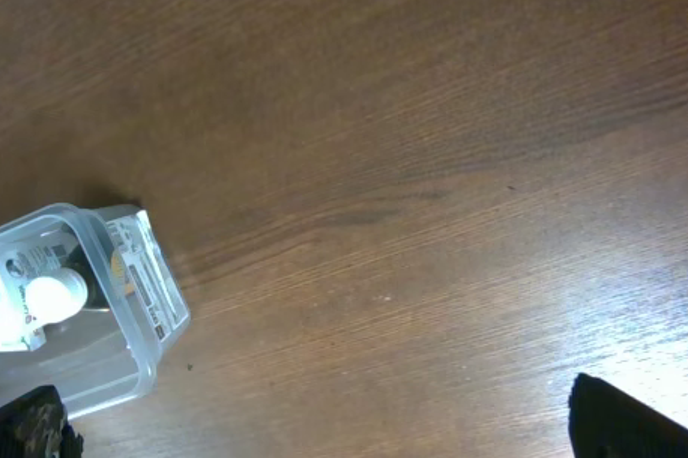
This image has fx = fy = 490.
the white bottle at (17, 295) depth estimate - 12.4 inches
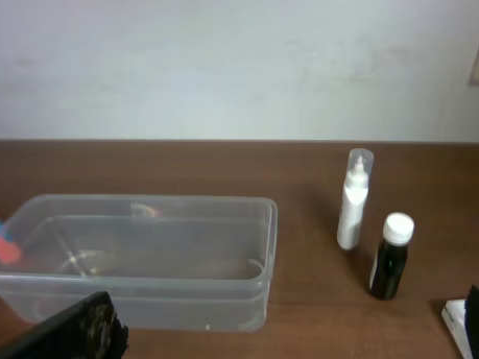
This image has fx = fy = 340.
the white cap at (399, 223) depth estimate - 14.4 inches
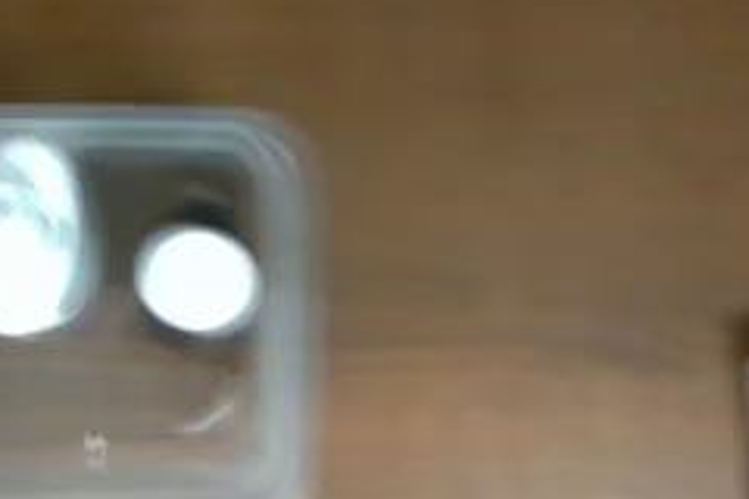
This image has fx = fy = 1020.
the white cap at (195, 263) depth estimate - 11.7 inches
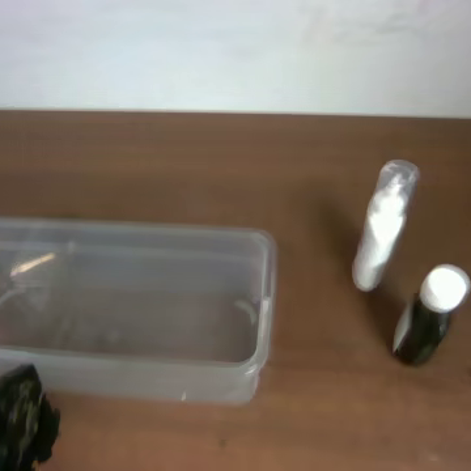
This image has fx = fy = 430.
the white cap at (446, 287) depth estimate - 12.8 inches
